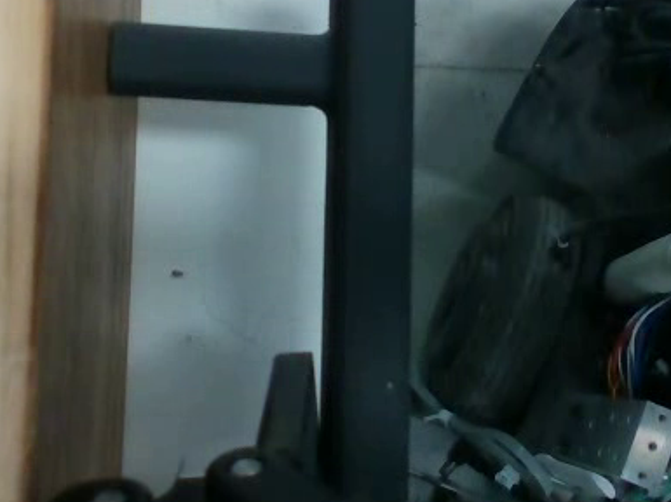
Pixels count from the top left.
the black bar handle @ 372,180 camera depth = 16.7 cm
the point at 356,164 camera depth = 16.7 cm
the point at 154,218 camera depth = 25.1 cm
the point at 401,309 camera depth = 16.7 cm
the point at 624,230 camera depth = 63.4 cm
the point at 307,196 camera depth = 25.5 cm
